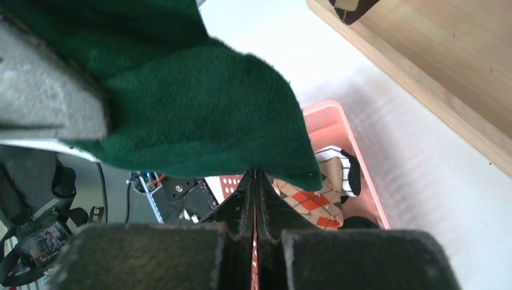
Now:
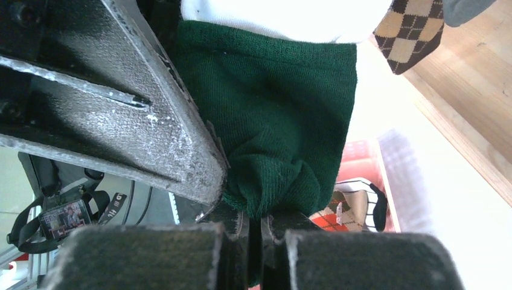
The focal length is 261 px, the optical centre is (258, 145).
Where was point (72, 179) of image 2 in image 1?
[41, 203]
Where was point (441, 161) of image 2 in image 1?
[405, 113]
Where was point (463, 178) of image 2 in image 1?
[427, 127]
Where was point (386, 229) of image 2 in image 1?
[363, 192]
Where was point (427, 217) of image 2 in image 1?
[400, 171]
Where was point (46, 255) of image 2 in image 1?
[35, 283]
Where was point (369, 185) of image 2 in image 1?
[340, 151]
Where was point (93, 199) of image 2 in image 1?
[70, 219]
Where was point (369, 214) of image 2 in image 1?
[345, 180]
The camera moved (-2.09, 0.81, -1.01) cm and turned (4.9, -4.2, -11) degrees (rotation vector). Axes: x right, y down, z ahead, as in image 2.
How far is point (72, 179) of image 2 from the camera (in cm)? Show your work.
Match in image 1: (41, 203)
Lens distortion: small
Corrected for the turn = (41, 203) rotated by (-4.9, 4.2, 11) degrees = (60, 183)
Parallax in x = 60 - 72 = -12 px
Pixels from centre = 60 - 258 = -198 px
Depth = (focal length * move right - pixels from centre * move ahead) / parallax = (261 * (-2.09) - (-198) * (-1.01)) / (-12) = (-545.49 - 199.98) / (-12) = -745.47 / (-12) = 62.1 cm
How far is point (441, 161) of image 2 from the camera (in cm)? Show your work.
Match in image 1: (405, 113)
Lens distortion: small
Corrected for the turn = (405, 113) rotated by (-4.9, 4.2, 11) degrees = (432, 166)
Parallax in x = 432 - 441 = -9 px, too small to triangulate
Estimated depth ~ 39.1 cm
